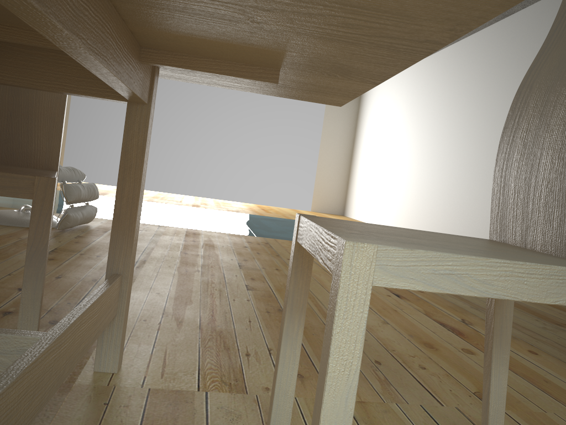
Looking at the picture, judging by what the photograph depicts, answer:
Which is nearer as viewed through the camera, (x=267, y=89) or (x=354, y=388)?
(x=354, y=388)

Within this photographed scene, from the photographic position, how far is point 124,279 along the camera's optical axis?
1133 millimetres

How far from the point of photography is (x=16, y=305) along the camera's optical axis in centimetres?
153

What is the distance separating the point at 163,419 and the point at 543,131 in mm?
890

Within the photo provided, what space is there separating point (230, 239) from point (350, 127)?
243 inches

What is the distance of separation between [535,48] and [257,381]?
173 inches

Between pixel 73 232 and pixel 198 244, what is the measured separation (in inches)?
30.9

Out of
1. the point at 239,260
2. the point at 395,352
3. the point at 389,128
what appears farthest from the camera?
the point at 389,128

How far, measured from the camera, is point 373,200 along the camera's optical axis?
8.00 metres

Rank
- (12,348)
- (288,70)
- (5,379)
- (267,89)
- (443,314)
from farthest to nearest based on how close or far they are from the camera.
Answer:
(443,314) → (267,89) → (288,70) → (12,348) → (5,379)

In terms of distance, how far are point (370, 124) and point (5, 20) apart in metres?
8.10

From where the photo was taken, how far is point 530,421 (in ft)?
3.92

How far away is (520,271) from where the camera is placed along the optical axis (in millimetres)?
615

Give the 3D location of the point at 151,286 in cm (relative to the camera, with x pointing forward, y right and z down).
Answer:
(200, -54, 36)

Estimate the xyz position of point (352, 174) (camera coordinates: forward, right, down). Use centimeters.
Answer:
(932, 132, -45)

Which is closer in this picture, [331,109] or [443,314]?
[443,314]

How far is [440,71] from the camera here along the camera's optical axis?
6.24 m

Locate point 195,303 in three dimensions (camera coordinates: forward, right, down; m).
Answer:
(1.83, -0.33, 0.40)

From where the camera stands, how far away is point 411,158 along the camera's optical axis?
678cm

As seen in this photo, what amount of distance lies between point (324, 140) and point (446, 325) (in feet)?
24.7

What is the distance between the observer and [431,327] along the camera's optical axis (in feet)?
6.41

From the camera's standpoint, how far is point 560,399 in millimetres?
1371

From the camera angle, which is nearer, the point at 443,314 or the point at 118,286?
the point at 118,286
